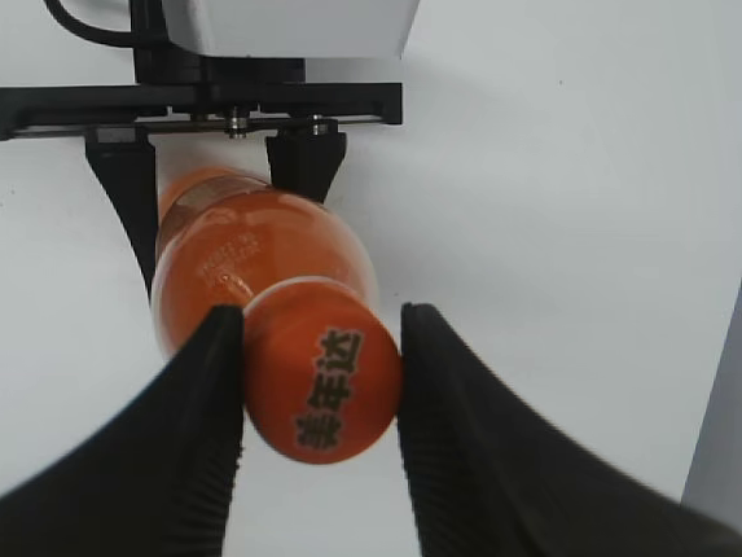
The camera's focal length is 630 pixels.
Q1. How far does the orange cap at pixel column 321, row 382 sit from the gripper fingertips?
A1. 1.2 cm

